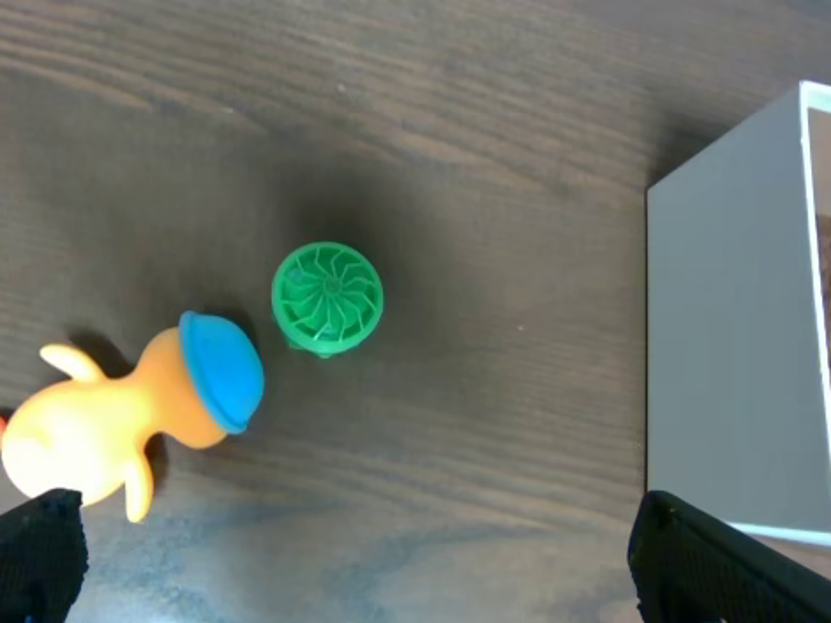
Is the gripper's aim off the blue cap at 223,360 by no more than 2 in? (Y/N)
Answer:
N
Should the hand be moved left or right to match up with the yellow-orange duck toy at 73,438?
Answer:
left
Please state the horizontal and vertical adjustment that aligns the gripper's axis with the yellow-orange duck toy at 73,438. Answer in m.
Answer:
0.101 m left and 0.060 m down
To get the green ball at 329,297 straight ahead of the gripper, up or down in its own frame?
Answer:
down
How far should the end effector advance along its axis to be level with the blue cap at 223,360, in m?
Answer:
approximately 0.128 m
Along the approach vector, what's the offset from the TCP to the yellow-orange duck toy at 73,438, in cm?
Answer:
approximately 9.8 cm
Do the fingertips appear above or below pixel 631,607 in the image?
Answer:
above
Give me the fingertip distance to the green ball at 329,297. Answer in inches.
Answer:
approximately 6.7 in
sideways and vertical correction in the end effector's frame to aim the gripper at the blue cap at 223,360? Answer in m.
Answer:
0.050 m left and 0.044 m down
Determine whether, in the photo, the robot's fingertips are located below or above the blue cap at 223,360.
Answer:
below
